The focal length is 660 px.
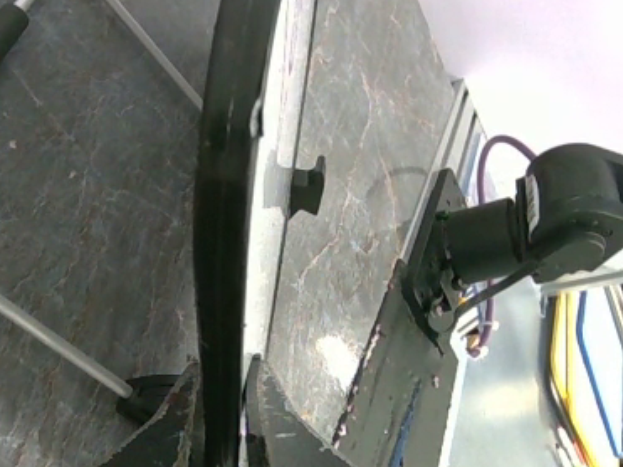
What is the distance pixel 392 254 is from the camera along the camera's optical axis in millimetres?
497

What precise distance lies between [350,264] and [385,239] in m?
0.068

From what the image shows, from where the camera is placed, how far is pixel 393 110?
57.8 centimetres

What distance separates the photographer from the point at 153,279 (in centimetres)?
26.3

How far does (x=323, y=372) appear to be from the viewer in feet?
1.202

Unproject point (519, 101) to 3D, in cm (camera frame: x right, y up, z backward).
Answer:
(23.3, 14.8, -79.2)

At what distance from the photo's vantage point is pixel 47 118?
0.771 ft

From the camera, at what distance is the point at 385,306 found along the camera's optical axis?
459mm

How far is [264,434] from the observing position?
108mm

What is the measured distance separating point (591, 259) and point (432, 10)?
1.238ft

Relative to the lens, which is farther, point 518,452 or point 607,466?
point 607,466

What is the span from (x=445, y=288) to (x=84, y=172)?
354 mm

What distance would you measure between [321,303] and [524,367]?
441 millimetres

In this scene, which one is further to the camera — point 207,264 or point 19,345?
point 19,345

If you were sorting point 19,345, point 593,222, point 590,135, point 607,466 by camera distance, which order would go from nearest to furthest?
point 19,345, point 593,222, point 590,135, point 607,466

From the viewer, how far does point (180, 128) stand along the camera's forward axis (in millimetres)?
306

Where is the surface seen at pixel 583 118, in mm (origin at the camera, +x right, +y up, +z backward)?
(302, 127, -788)

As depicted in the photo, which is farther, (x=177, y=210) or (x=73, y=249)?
(x=177, y=210)

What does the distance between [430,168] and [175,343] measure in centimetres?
41.4

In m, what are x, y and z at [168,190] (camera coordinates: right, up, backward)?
(-0.063, 0.019, -0.287)

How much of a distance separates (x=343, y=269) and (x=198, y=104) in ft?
0.493

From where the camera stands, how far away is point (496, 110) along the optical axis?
804 millimetres

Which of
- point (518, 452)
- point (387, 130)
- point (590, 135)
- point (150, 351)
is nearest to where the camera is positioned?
point (150, 351)
